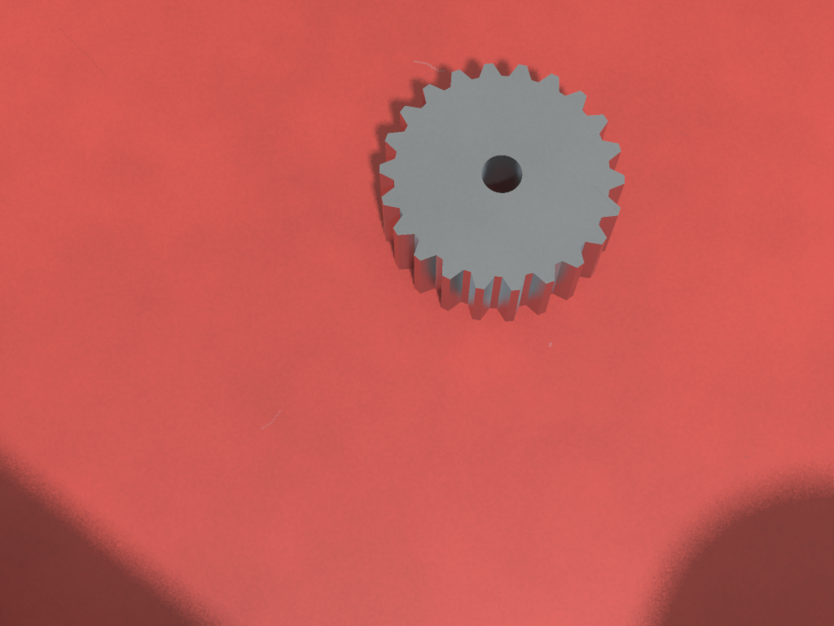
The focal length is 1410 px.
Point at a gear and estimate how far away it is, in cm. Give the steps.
Position in the image: (502, 155)
Edges: (380, 189), (619, 196)
Apparent size = √((619 − 380)² + (196 − 189)²) = 239 px
Physical size ≈ 5.2 cm
Distance = focal length × physical size ÷ apparent size = 1410 × 5.2 ÷ 239 = 30.7 cm
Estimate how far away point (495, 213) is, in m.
0.297
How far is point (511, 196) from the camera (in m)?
0.298
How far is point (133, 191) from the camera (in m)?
0.323
